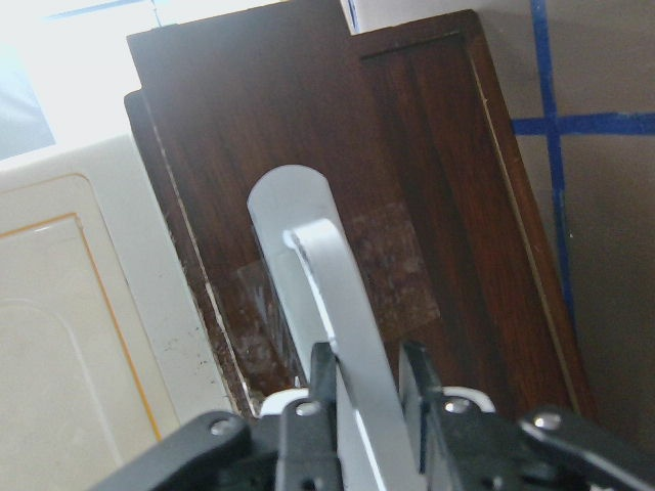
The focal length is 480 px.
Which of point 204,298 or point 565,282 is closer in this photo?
point 204,298

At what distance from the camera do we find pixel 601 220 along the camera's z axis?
0.24 meters

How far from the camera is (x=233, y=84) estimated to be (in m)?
0.18

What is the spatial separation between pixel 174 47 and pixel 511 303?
0.22 metres

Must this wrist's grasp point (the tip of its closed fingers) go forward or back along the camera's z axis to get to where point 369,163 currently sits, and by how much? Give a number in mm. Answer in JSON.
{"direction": "forward", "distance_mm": 39}

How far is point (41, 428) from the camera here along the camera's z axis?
233mm

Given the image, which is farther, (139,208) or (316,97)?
(139,208)

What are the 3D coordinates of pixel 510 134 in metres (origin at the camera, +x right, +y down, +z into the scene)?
(0.102, -0.064, 0.281)

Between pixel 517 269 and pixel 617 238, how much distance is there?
5.8 centimetres

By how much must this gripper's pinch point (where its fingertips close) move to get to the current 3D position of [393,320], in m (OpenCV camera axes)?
(0.013, -0.006, 0.045)

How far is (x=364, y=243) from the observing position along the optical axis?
19.8cm

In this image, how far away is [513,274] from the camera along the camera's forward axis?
0.28 meters

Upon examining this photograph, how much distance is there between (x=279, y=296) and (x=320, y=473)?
10.2 centimetres

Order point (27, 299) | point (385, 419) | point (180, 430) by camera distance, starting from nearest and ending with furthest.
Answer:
point (180, 430) < point (385, 419) < point (27, 299)

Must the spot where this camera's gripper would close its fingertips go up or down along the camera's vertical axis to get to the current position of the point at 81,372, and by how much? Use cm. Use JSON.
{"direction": "down", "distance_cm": 2.6}

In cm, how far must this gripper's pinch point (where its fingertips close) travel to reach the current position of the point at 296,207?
5.9

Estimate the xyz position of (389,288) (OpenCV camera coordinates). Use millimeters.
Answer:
(23, 19, 203)

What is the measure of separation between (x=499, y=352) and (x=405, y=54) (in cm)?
18.0

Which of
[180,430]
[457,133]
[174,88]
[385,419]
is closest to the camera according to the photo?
[180,430]

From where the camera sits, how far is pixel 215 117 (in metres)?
0.18

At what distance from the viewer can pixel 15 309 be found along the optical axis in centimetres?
23.0

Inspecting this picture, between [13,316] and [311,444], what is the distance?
0.675ft

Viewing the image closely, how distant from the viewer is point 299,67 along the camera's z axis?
191 mm

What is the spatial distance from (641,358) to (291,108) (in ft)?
0.73

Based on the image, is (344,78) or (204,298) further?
(204,298)

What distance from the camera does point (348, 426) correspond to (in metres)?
0.15

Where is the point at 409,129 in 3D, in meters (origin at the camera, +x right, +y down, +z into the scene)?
(0.041, -0.064, 0.269)
